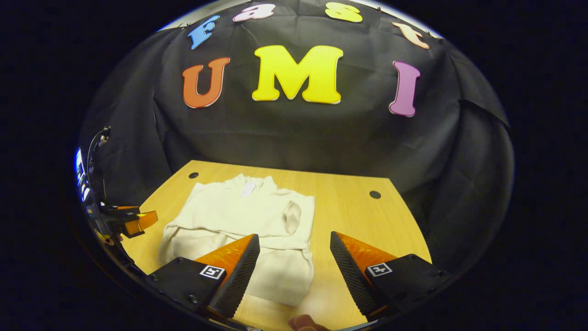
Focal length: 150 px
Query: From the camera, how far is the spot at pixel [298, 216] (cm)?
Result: 44.8
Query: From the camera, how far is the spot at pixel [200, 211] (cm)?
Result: 39.2
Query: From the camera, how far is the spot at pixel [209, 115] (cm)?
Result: 58.3
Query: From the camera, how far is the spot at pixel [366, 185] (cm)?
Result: 65.0
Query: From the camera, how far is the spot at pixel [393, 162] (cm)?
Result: 63.1
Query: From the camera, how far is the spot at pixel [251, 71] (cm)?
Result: 46.4
